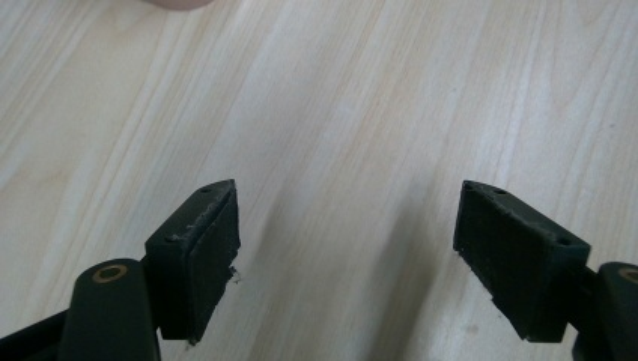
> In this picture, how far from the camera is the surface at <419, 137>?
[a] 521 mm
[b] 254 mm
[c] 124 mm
c
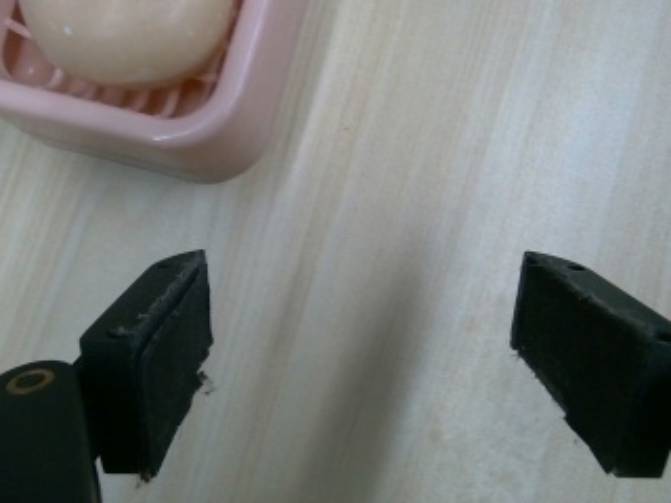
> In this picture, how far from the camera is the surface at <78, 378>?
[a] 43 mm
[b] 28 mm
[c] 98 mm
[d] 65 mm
d
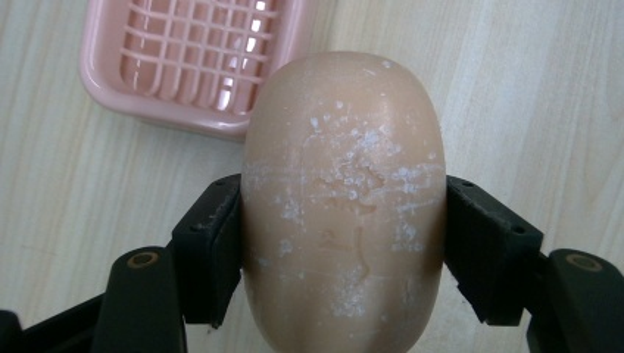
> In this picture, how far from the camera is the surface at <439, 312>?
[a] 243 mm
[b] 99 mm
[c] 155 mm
c
